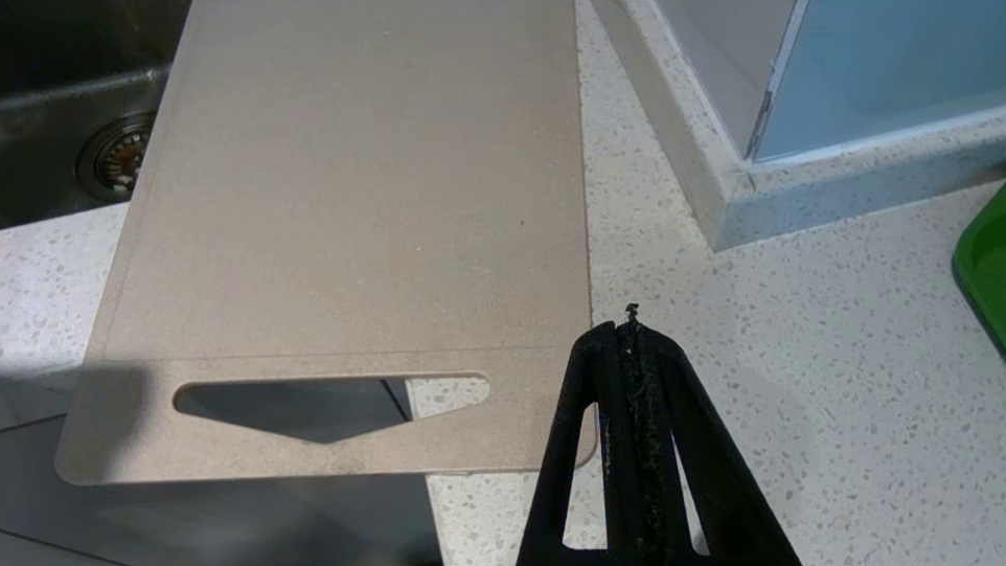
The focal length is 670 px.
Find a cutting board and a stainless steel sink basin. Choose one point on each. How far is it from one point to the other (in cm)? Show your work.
Cutting board: at (351, 245), depth ≈ 37.2 cm
Stainless steel sink basin: at (26, 67), depth ≈ 66.3 cm
Gap in the image plane ≈ 47.8 cm
Depth gap = 66.3 − 37.2 = 29.1 cm
Total distance = √(gap in the image plane² + depth gap²) = √(47.8² + 29.1²) = 56.0 cm
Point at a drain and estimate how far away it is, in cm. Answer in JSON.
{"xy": [114, 149], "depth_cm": 66.8}
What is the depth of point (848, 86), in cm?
30.5
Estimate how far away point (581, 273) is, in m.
0.364
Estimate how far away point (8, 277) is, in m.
0.370
